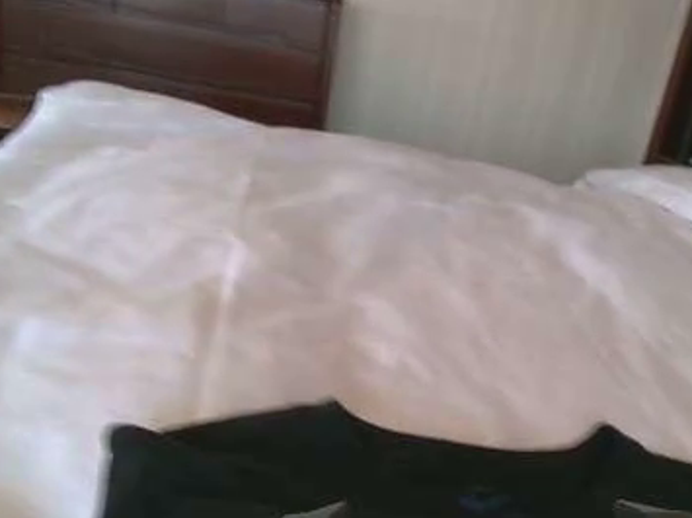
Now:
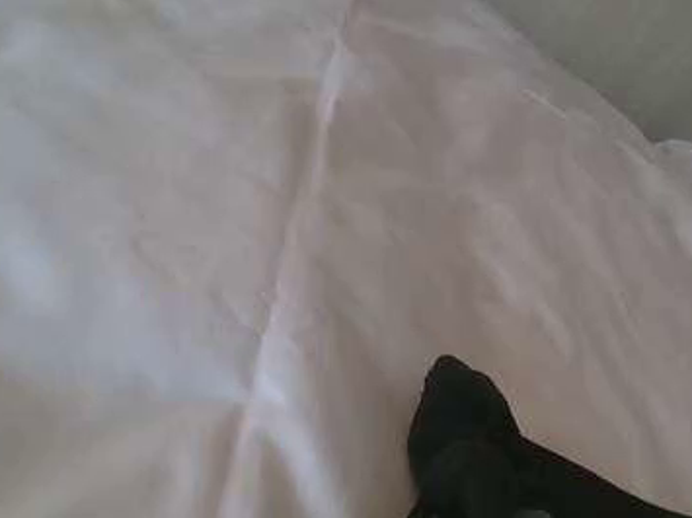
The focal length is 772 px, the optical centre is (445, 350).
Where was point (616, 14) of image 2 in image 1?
[524, 82]
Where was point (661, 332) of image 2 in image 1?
[525, 341]
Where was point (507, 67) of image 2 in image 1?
[391, 189]
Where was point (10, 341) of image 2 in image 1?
[56, 482]
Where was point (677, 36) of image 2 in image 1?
[584, 76]
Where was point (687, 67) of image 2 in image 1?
[605, 98]
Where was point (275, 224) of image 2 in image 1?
[193, 375]
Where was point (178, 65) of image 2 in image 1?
[120, 304]
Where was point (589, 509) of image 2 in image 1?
[437, 468]
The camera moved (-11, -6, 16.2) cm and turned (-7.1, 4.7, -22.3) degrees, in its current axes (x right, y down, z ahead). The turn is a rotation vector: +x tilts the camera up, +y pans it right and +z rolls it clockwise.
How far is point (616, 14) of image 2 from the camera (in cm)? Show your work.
In image 1: (524, 82)
Lens distortion: small
Without the rotation = (524, 82) rotated by (7.1, -4.7, 22.3) degrees = (582, 16)
Parallax in x = 582 - 616 = -34 px
Pixels from centre = 582 - 445 = 137 px
Depth = (focal length · move right - pixels from centre · move ahead) / parallax = (772 · (-11) - 137 · 16.2) / (-34) = (-8492 - 2219.4) / (-34) = -10711.4 / (-34) = 315.0 cm
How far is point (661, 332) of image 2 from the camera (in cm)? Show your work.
In image 1: (525, 341)
Lens distortion: small
Without the rotation = (525, 341) rotated by (7.1, -4.7, 22.3) degrees = (479, 266)
Parallax in x = 479 - 661 = -182 px
Pixels from centre = 479 - 445 = 34 px
Depth = (focal length · move right - pixels from centre · move ahead) / parallax = (772 · (-11) - 34 · 16.2) / (-182) = (-8492 - 550.8) / (-182) = -9042.8 / (-182) = 49.7 cm
